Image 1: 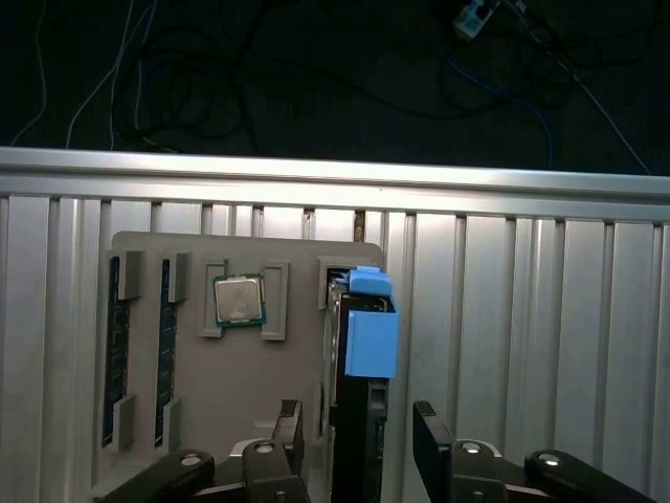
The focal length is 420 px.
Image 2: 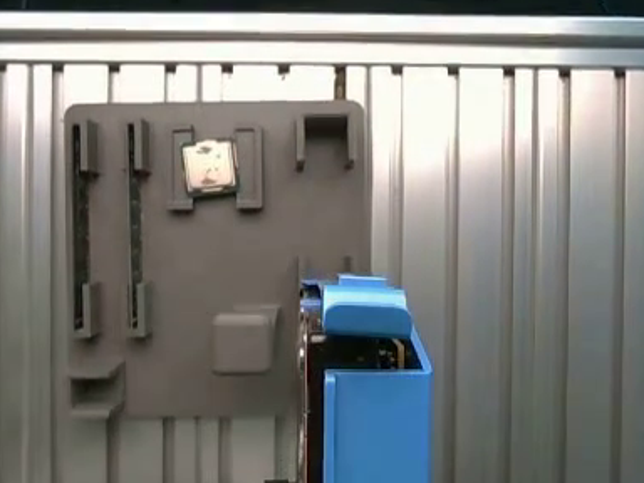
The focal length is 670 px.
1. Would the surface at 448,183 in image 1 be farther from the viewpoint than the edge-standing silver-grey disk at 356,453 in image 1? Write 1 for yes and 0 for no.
1
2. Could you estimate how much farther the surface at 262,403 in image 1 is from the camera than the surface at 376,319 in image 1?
152 millimeters.
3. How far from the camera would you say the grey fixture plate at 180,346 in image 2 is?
459 millimeters.
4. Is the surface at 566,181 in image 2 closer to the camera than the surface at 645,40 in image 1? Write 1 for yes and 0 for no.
1
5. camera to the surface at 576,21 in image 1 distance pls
1166 millimeters.
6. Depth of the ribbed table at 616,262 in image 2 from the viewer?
474 millimeters.
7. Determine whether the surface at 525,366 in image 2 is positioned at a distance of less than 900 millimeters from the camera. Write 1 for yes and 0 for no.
1
